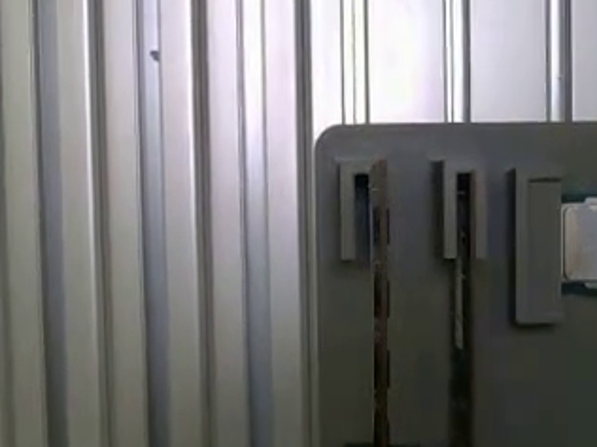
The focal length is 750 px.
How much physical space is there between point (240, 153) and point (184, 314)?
0.066 m

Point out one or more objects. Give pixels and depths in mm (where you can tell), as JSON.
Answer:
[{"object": "grey holder", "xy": [573, 415], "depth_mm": 279}, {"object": "ram", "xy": [378, 342]}]

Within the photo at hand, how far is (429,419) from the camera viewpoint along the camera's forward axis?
0.919ft

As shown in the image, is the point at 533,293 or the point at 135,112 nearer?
the point at 533,293

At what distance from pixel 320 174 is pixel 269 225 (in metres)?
0.029

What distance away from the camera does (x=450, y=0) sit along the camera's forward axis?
284 mm

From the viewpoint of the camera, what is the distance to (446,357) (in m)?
0.279

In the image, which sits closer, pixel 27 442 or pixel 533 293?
pixel 533 293

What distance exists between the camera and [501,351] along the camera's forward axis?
0.915 ft

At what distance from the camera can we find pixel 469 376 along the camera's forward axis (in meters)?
0.279

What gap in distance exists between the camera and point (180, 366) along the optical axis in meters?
0.292

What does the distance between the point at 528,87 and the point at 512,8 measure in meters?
0.031

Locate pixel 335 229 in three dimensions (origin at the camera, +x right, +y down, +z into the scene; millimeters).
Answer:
(14, 2, 279)

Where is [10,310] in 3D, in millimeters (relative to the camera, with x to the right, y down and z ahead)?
(-112, 34, 294)

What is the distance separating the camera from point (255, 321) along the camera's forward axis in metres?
0.291

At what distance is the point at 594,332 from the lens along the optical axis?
0.278 metres

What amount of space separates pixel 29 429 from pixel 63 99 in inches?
5.11
